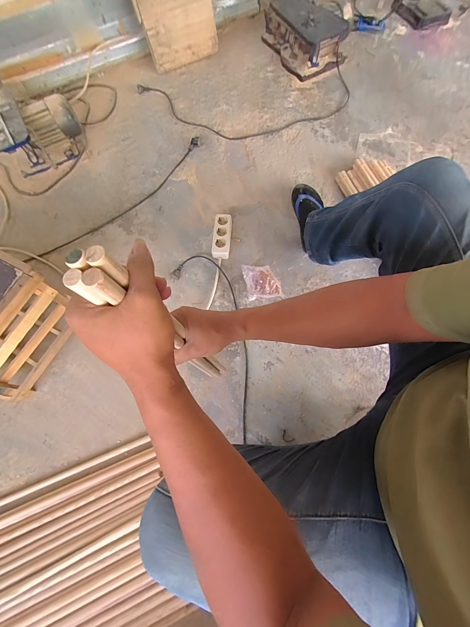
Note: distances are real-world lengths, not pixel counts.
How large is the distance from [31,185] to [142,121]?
553mm

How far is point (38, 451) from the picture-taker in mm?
735

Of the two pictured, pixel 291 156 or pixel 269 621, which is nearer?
pixel 269 621

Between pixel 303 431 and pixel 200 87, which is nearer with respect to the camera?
pixel 303 431

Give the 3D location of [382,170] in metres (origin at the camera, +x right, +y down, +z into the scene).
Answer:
(0.513, -0.494, 0.909)

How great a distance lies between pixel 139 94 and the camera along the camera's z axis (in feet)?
4.08

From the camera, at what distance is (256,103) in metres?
1.18

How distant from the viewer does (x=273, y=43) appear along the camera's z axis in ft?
4.34

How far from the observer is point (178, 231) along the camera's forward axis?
0.97 metres

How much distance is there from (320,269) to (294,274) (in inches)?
3.41

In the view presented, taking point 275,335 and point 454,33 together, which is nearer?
point 275,335

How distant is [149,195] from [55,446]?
0.91 m

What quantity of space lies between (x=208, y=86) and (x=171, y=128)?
0.30m

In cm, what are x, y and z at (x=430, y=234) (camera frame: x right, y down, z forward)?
(29.8, -11.9, 39.8)

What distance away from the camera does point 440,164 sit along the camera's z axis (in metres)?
0.41

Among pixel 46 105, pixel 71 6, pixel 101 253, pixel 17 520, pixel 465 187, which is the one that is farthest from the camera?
pixel 71 6

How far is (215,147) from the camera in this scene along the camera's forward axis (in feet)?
3.62

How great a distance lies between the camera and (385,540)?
313 millimetres

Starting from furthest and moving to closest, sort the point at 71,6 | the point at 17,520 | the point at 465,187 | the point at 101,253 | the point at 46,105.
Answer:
the point at 71,6
the point at 46,105
the point at 17,520
the point at 465,187
the point at 101,253

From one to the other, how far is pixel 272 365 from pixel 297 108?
1133 millimetres

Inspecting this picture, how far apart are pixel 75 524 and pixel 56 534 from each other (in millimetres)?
46

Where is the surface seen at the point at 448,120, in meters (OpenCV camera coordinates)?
(0.798, -0.722, 0.981)

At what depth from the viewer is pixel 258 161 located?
1.06m
